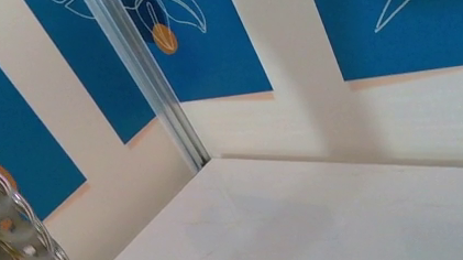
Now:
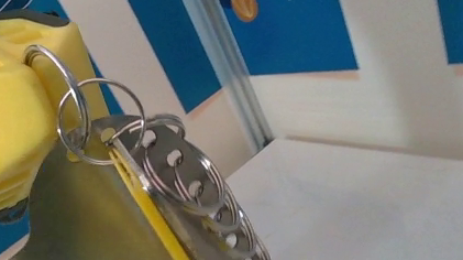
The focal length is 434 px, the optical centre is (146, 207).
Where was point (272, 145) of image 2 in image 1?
[209, 165]
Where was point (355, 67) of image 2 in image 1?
[270, 88]
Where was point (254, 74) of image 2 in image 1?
[184, 101]
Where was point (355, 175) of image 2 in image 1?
[283, 186]
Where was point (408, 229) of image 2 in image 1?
[331, 232]
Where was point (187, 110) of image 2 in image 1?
[125, 141]
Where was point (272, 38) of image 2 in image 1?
[194, 67]
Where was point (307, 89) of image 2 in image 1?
[232, 111]
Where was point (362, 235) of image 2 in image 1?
[292, 242]
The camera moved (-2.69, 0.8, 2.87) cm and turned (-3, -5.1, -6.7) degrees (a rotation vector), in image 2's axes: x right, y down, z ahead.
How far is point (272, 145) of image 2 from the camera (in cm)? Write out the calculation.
In image 1: (209, 165)
Lens distortion: small
With the camera's turn undone = (209, 165) rotated by (3, 5.1, 6.7) degrees = (255, 151)
Disparity in x = 255 − 272 = -17 px
Pixels from centre = 255 − 146 = 109 px
Depth = (focal length × move right − pixels from centre × move ahead) / disparity = (434 × (-2.69) − 109 × 2.87) / (-17) = (-1167.46 − 312.83) / (-17) = -1480.29 / (-17) = 87.1 cm
